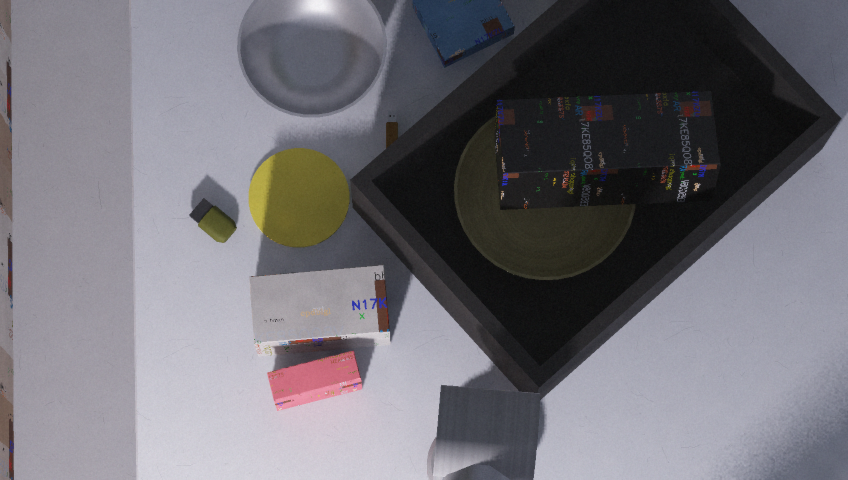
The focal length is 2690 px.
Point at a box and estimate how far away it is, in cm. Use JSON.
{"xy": [315, 380], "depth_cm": 249.9}
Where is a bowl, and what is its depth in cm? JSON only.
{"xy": [311, 53], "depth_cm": 262.9}
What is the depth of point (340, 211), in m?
2.597
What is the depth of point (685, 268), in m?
2.568
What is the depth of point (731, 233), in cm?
259.9
